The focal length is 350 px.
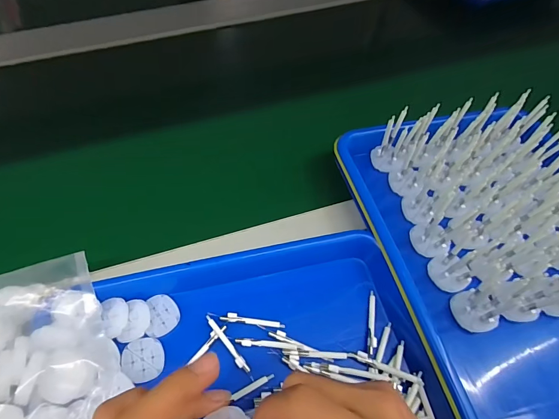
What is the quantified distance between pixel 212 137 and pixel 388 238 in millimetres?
530

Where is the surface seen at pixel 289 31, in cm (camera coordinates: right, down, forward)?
(1.5, -34.2, 68.6)

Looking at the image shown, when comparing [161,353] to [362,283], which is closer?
[161,353]

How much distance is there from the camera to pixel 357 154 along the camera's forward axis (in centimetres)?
43.5

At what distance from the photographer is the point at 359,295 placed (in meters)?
0.344

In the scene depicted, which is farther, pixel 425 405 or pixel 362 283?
pixel 362 283

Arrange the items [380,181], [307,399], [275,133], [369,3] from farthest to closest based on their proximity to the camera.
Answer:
[275,133]
[369,3]
[380,181]
[307,399]

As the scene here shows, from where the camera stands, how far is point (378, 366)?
0.303m

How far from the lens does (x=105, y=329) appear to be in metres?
0.287

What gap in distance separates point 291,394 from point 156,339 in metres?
0.173

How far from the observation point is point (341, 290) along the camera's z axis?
0.349 m

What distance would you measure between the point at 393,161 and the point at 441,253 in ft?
0.378

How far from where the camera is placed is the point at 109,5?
988 millimetres

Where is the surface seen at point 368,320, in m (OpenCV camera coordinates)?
(0.080, 0.102, 0.327)

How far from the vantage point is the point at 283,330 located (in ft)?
1.040

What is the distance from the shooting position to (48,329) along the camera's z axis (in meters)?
0.267

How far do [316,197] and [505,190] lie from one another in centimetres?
37.0

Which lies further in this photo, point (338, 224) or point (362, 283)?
point (338, 224)

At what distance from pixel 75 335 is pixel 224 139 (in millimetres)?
561

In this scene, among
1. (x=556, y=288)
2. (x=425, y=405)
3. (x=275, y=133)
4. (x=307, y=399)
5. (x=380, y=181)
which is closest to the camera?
(x=307, y=399)

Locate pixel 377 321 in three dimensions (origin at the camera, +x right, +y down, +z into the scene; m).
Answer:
(0.088, 0.103, 0.328)

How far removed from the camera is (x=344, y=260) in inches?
14.26

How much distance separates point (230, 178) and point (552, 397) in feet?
2.042
